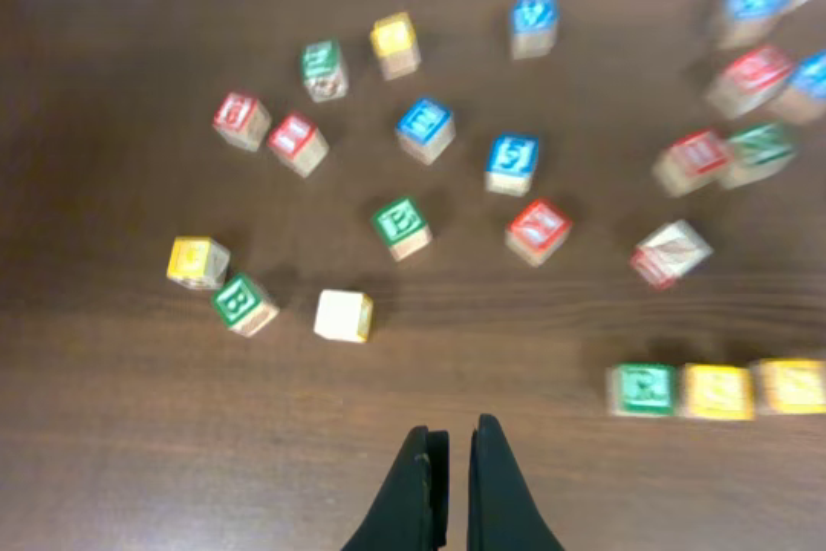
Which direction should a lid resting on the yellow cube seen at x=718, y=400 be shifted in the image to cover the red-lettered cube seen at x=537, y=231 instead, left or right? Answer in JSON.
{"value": "left"}
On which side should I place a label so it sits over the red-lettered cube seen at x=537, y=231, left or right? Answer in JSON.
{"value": "right"}
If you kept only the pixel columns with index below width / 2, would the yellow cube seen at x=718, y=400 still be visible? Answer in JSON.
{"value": "no"}
